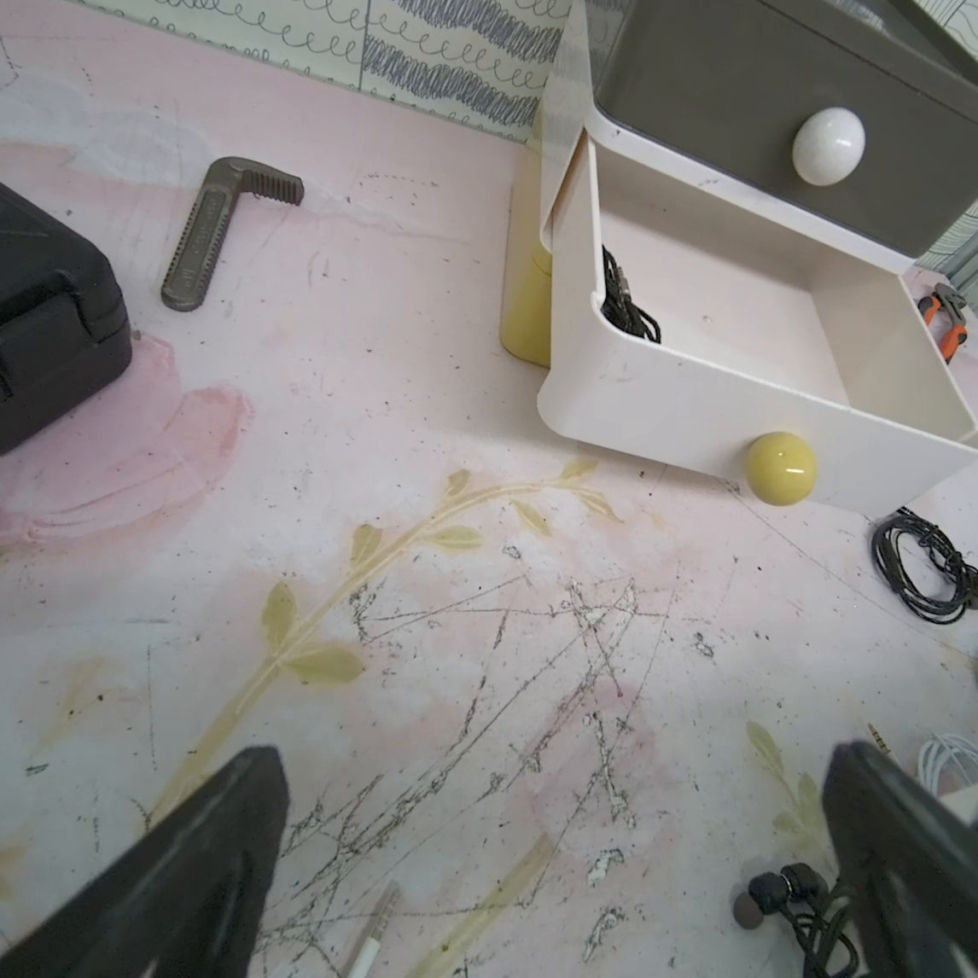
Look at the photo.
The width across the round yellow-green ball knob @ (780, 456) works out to 2.7 cm.
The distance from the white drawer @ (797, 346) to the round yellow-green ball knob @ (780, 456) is 14.0 cm.
